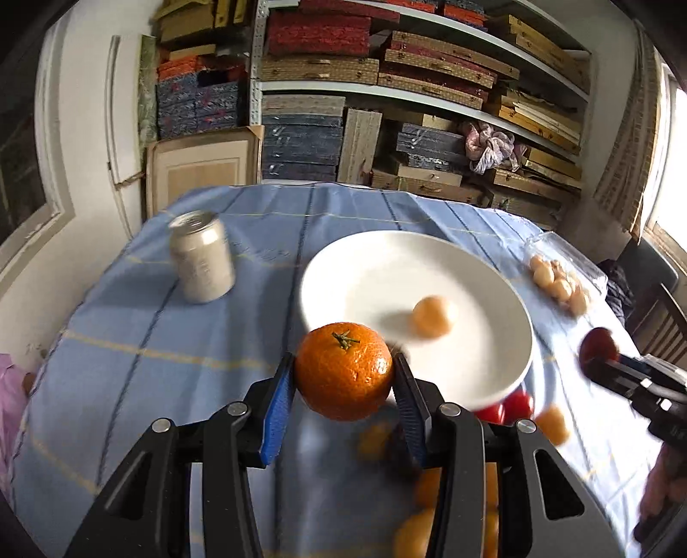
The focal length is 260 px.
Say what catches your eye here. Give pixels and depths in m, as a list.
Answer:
- worktop (129, 344): 0.215 m
- white plate (494, 374): 0.218 m
- pale drink can (202, 258): 0.237 m
- mandarin orange (344, 371): 0.101 m

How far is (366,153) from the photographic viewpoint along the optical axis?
3.925 feet

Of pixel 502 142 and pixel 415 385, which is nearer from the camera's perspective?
pixel 415 385

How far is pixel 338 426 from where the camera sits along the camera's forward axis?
0.189 m

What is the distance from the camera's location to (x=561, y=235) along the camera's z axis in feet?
4.131

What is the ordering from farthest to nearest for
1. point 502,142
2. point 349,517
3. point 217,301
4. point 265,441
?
point 502,142
point 217,301
point 349,517
point 265,441

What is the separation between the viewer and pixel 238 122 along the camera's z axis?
1062 millimetres

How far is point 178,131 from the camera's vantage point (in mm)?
1040

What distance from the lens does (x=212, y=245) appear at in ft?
0.788

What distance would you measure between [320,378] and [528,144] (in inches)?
64.88

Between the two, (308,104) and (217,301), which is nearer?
(217,301)

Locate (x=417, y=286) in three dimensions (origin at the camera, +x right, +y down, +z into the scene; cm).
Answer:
(9.2, -0.6, 32.3)

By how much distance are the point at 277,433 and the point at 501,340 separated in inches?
10.38

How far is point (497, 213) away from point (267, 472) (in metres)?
0.746

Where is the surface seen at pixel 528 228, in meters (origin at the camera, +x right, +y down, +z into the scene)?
(0.496, -0.171, 0.574)

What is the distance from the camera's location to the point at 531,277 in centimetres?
38.6

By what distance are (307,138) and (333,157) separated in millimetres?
164

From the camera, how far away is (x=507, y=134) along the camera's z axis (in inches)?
41.02
